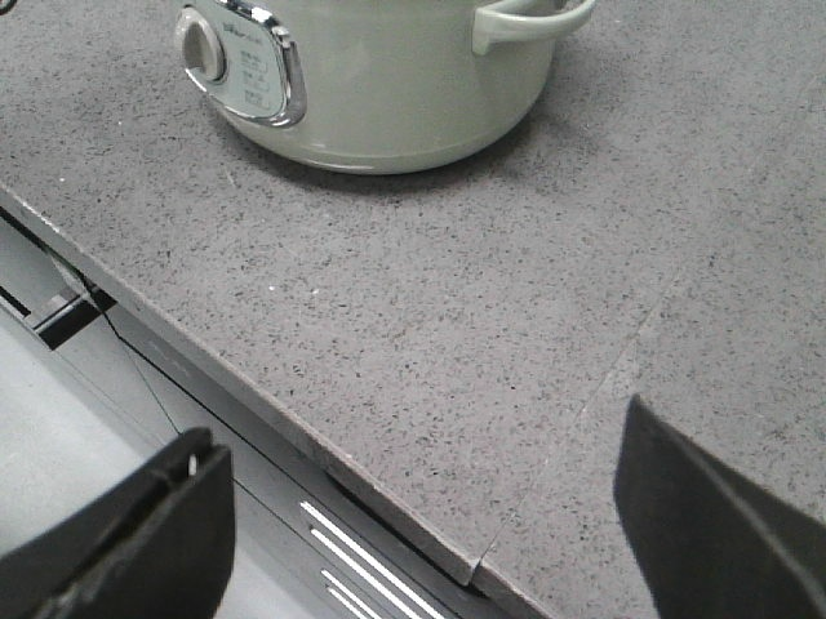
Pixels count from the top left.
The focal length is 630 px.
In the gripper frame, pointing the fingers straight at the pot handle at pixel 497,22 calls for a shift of 38 mm to the right and 86 mm up.
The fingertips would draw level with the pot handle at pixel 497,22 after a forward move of 241 mm.
